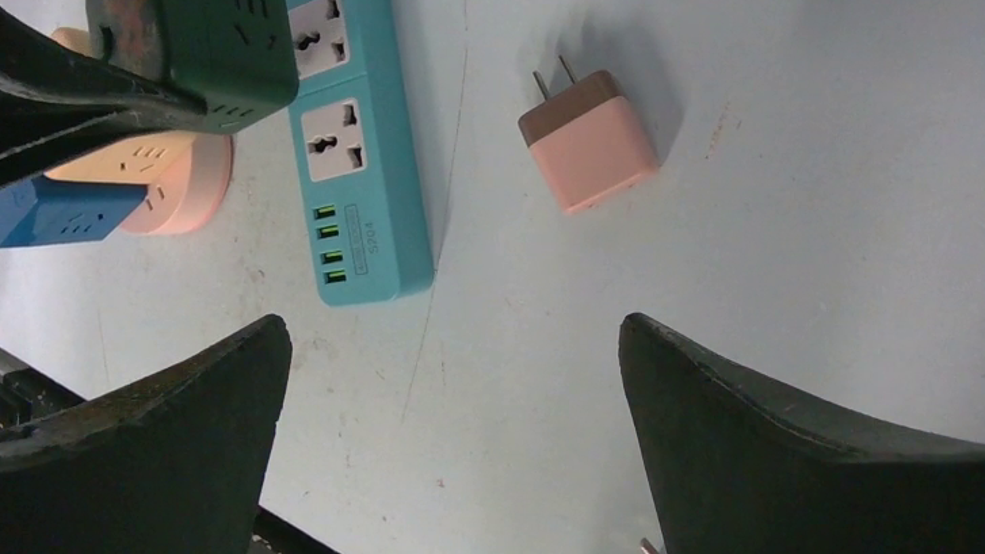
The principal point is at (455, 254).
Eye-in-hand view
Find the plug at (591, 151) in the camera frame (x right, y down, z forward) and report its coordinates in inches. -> (2.1, -1.6, 8.8)
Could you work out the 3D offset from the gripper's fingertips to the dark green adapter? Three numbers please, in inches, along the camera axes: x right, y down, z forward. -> (-3.6, -3.9, 2.1)
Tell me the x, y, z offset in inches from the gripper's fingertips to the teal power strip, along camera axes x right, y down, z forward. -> (-1.8, -2.9, 4.6)
